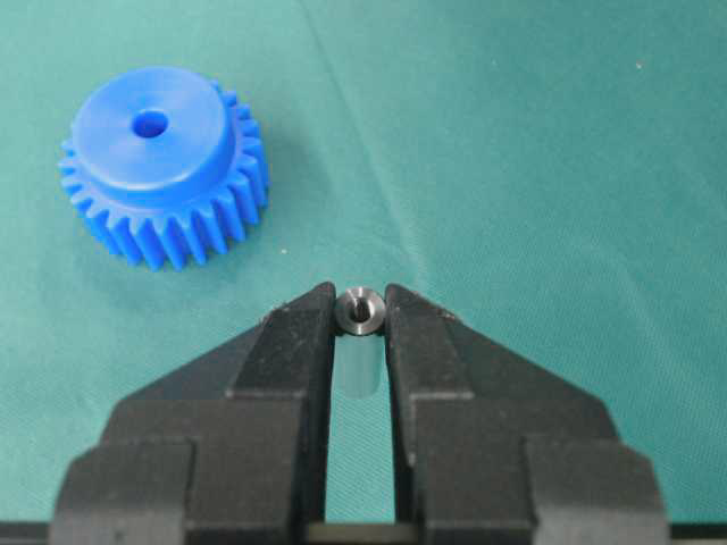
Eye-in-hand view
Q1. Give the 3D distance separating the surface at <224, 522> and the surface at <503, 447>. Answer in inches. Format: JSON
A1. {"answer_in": 1.3}

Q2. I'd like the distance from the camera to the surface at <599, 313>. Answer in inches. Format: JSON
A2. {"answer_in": 11.3}

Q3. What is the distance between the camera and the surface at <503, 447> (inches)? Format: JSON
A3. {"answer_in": 3.3}

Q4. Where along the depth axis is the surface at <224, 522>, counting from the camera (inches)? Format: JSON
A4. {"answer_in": 3.1}

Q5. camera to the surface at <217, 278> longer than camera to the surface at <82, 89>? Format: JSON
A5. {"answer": false}

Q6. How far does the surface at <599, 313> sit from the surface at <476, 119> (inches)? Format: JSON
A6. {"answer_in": 4.1}

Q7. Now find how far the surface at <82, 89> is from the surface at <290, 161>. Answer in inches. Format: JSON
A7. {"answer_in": 4.3}

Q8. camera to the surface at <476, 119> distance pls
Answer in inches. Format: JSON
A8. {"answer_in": 13.1}

